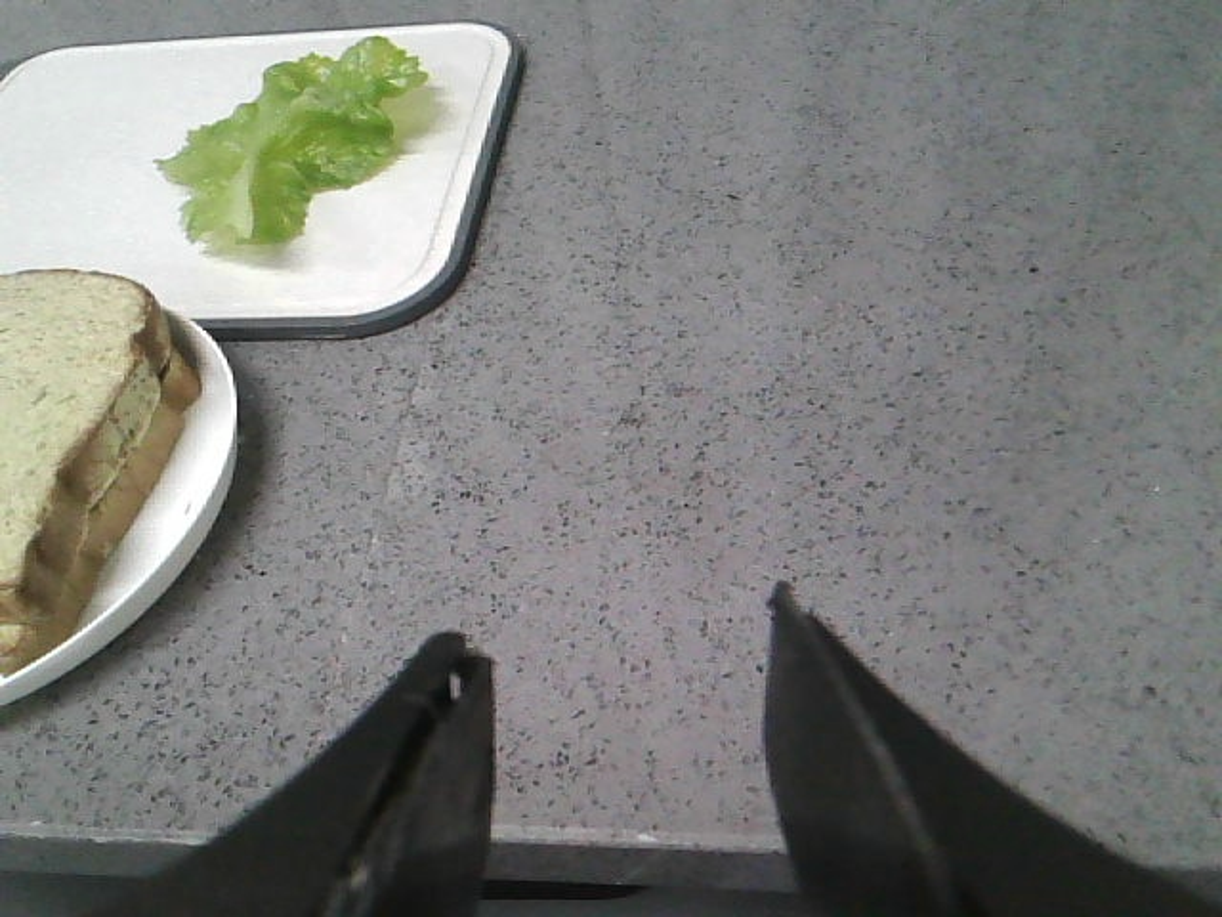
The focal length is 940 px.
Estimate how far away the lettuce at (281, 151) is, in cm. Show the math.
Actual span ≈ 13.9 cm
Opposite edges: (184, 228), (406, 53)
Apparent span = sqrt((406 - 184)^2 + (228 - 53)^2) = 283 px
Distance = focal length * actual span / apparent span = 940 * 13.9 / 283 = 46.2 cm
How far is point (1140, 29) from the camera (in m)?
0.462
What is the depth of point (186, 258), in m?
0.419
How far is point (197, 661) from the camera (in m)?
0.295
